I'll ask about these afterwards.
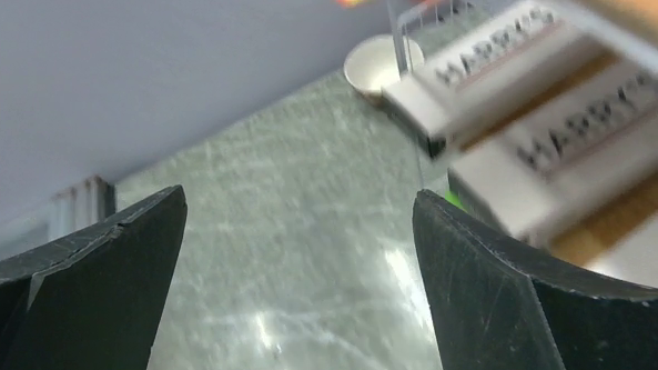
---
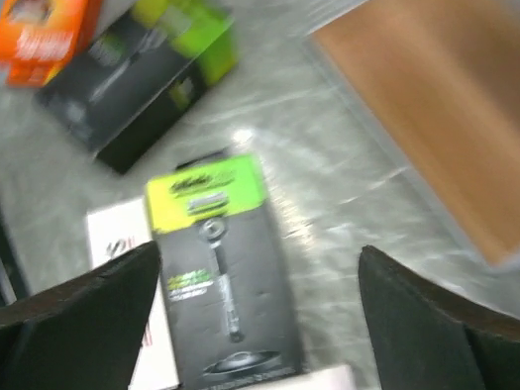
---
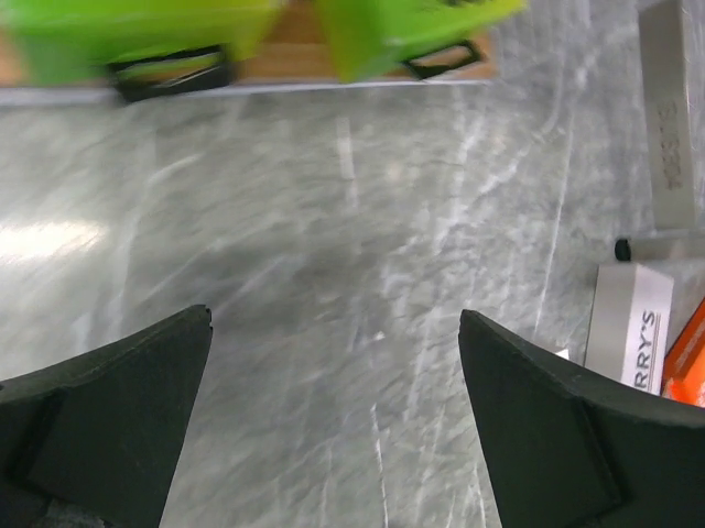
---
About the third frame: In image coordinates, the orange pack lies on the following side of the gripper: right.
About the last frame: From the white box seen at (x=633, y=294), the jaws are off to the left as seen in the photo.
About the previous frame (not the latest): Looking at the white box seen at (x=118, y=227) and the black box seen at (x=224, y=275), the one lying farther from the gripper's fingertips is the white box.
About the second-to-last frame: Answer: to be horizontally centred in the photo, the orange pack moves right.
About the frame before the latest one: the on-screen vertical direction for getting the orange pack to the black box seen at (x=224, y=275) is down
